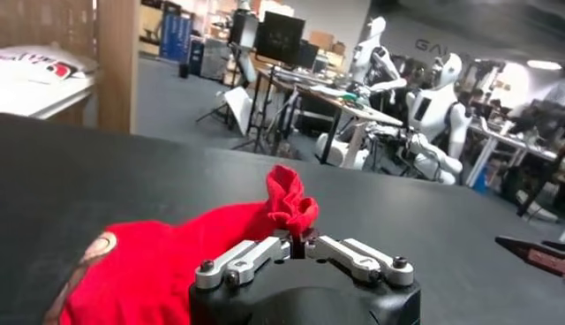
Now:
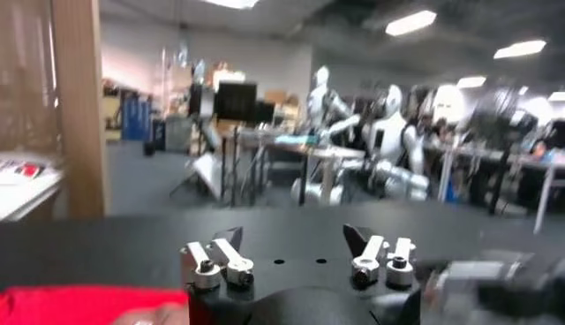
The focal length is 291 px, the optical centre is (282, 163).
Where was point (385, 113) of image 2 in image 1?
[438, 82]
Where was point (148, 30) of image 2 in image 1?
out of view
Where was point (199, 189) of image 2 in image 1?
[226, 121]
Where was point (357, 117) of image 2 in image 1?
[404, 81]
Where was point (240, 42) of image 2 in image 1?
out of view
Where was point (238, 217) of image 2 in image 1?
[259, 162]
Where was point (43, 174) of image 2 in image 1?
[74, 77]
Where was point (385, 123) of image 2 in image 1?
[433, 93]
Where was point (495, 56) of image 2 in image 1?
out of view
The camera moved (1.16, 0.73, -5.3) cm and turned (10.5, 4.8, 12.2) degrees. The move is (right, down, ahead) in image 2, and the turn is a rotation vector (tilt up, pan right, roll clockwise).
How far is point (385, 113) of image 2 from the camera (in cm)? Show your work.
Match in image 1: (438, 82)
Lens distortion: small
Without the rotation = (438, 82) rotated by (-10.5, -4.8, -12.2) degrees = (389, 113)
Shift in x = 389 - 385 = 4 px, too small to triangulate
Depth ≈ 216.7 cm
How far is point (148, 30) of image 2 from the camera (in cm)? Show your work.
Match in image 1: out of view, so can't triangulate
Depth ≈ 639.3 cm
